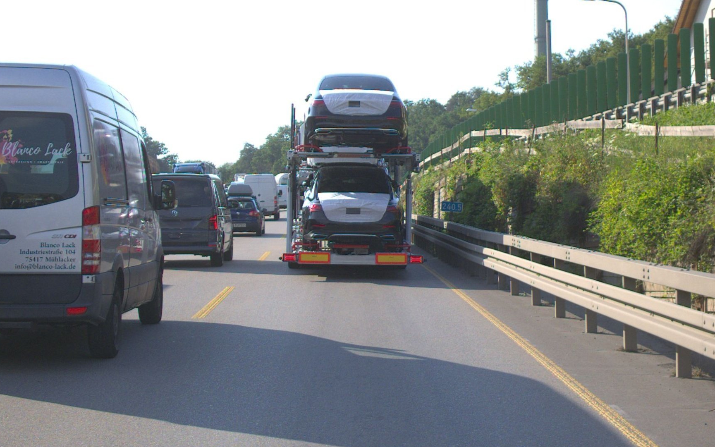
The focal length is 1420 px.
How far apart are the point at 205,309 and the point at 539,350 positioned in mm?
6071

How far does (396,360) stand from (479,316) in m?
5.07

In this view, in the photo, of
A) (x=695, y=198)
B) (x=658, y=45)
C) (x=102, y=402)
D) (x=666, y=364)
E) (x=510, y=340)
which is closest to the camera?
(x=102, y=402)

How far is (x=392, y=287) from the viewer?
23738 millimetres

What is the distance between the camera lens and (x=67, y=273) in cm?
1125

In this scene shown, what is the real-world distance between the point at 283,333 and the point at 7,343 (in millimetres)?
4219

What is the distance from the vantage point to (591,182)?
24.4 m

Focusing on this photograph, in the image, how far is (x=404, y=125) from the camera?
81.6 feet

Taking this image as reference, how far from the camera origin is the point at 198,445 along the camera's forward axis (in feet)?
28.9

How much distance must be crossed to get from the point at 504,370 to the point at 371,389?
185 cm

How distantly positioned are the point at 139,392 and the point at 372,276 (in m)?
15.9

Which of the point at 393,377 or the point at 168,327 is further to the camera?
the point at 168,327

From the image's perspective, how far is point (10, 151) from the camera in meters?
11.2

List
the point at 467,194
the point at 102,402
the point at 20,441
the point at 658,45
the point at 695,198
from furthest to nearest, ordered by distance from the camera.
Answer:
the point at 467,194 → the point at 658,45 → the point at 695,198 → the point at 102,402 → the point at 20,441

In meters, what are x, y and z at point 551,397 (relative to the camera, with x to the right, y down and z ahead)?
(1.51, 1.34, 11.06)

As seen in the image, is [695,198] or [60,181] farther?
[695,198]

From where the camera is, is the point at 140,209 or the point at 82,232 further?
the point at 140,209

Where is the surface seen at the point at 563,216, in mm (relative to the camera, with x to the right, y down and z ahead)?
(3908, -144, 26864)

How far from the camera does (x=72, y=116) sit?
37.2ft

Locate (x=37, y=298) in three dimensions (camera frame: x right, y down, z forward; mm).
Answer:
(-2534, 591, 11211)

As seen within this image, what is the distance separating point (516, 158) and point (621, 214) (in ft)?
41.4

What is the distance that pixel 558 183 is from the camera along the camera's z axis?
85.1 ft

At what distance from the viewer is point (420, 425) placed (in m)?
9.55
